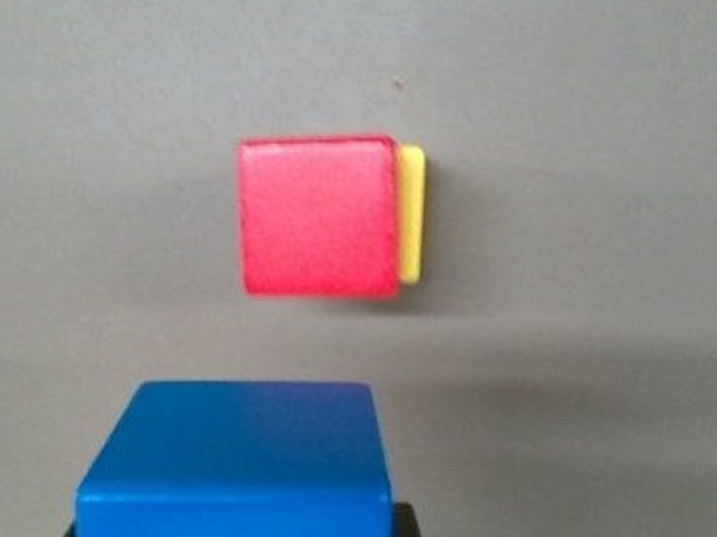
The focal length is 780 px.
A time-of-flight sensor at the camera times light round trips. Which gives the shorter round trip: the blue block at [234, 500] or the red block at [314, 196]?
the blue block
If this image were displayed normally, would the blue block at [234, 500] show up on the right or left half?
left
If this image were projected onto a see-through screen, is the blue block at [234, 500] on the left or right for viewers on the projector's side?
left
